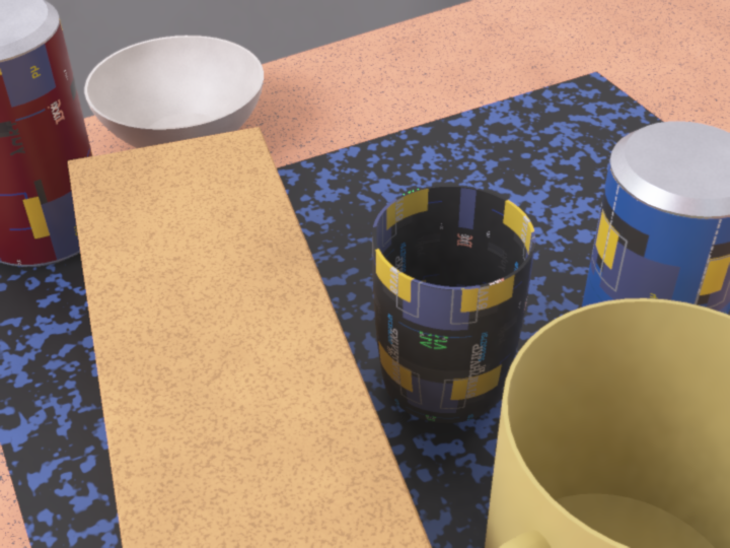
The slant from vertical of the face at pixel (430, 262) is 2°.
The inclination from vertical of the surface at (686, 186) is 90°.
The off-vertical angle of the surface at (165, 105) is 47°.
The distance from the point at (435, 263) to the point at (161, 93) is 249 mm.
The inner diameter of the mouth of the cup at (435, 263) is 61 mm.
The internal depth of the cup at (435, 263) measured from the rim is 77 mm.
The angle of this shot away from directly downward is 48°.
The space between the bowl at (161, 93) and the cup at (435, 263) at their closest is 158 mm.
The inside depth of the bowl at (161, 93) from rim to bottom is 38 mm.
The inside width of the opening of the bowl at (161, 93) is 98 mm.
